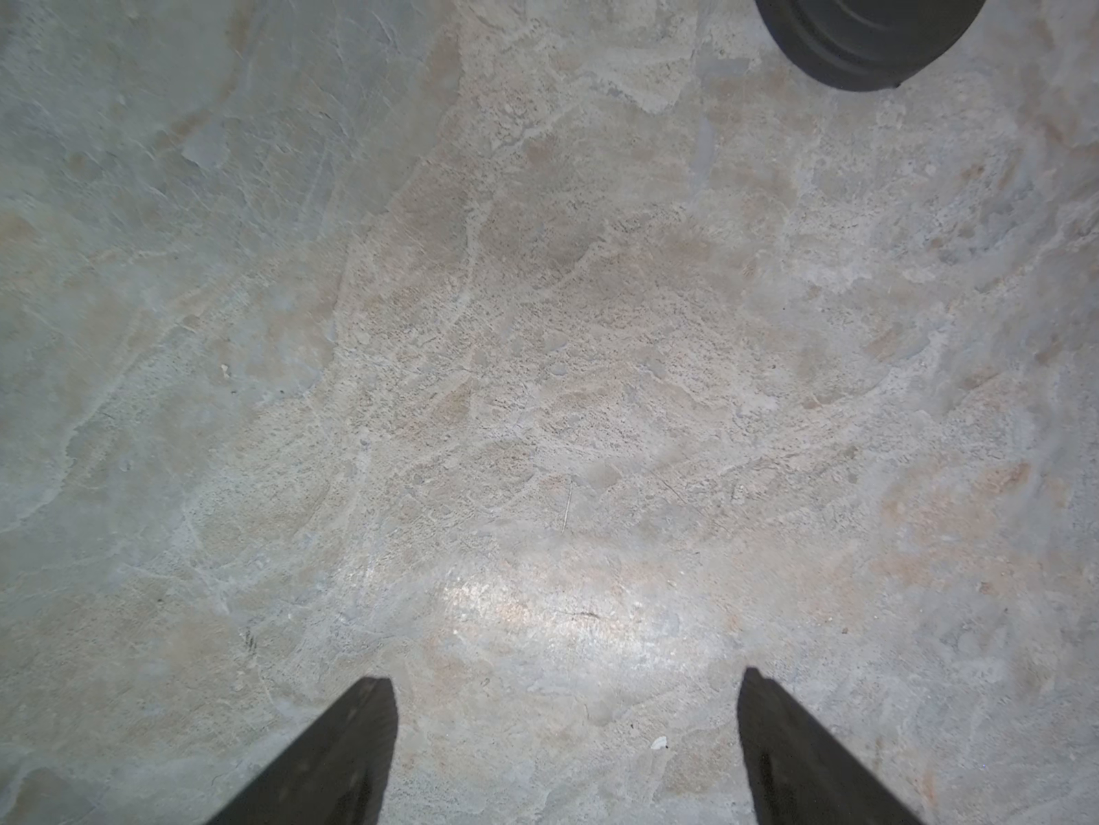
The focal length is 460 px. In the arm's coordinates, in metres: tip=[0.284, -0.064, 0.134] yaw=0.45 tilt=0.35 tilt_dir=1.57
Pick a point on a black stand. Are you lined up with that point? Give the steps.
Black stand: at (869, 34)
Going straight down, the gripper lands at: (529, 507)
Gap right in the image ≈ 0.138 m
Gap up in the image ≈ 0.184 m
Image right, in the arm's axes = (cos(yaw), sin(yaw)) = (cos(0.45), sin(0.45)) = (0.900, 0.435)
Image up, in the arm's axes = (-sin(yaw), cos(yaw)) = (-0.435, 0.900)
Move = gap right · image right + gap up · image up = 0.138 · (0.900, 0.435) + 0.184 · (-0.435, 0.900) = (0.044, 0.226) m
Goal = tip + move = (0.284, -0.064) + (0.044, 0.226) = (0.328, 0.162) m
Distance to move = √(0.044² + 0.226²) = 0.230 m
Lined up (within 0.02 m)? 0.230 ≥ 0.02, so no
